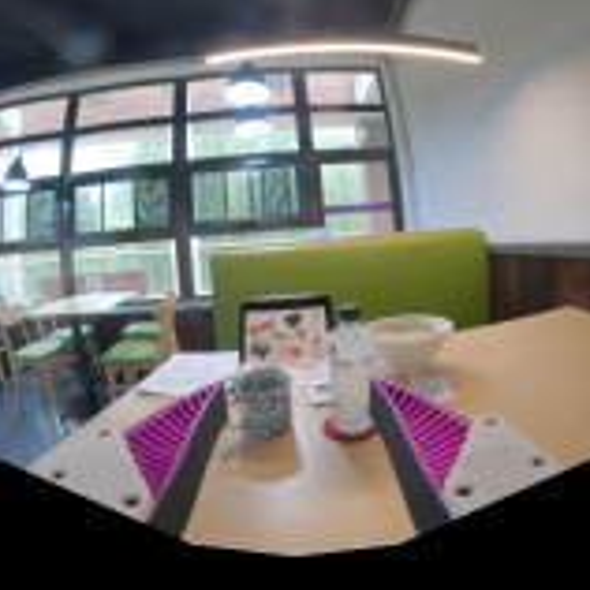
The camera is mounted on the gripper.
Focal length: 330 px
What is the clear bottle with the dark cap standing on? The bottle is standing on a round red coaster.
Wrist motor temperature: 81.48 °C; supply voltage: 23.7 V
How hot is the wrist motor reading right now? 81.48 °C
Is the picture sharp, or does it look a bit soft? The picture looks soft and a little blurry, with fine details hard to make out.
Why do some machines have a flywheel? A flywheel stores rotational energy and helps keep the machine's speed steady.
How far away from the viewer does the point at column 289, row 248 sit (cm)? 142 cm
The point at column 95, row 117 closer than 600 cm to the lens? yes
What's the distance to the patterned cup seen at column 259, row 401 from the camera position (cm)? 45 cm
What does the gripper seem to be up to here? Reaching toward items on a table
